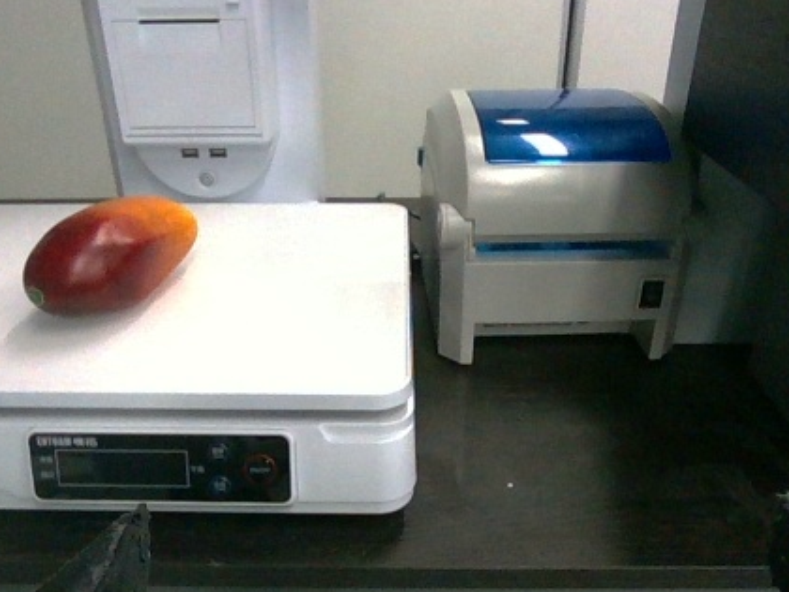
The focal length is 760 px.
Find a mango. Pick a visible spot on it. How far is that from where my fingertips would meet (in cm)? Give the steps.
Where the fingertips would meet: at (444, 535), depth ~ 10.1 cm
Mango: at (109, 254), depth ~ 41.5 cm
Forward = object depth - fingertip depth = 41.5 - 10.1 = 31.4 cm
Right of the fingertips ~ -15.5 cm
Down from the fingertips ~ -8.3 cm
Total distance = sqrt(forward**2 + right**2 + down**2) = sqrt(31.4**2 + (-15.5)**2 + (-8.3)**2) = 36.0 cm
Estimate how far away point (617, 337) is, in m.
0.590
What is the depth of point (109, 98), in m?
0.636
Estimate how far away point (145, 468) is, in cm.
38.0
